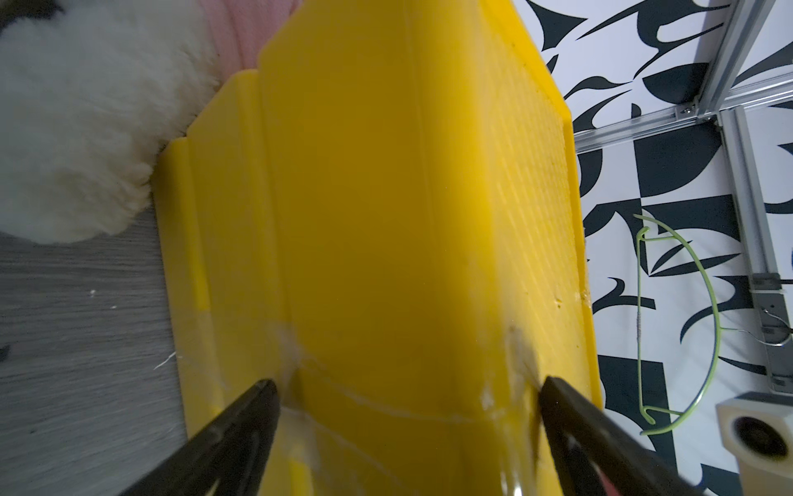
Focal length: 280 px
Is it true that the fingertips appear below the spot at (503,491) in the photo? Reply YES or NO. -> NO
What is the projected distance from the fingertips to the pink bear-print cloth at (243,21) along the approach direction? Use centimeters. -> 13.9
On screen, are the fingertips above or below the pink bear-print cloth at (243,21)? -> below
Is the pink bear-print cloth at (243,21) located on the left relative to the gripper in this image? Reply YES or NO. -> YES
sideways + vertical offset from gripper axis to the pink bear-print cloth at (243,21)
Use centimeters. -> 9.5 to the left / 12.1 up
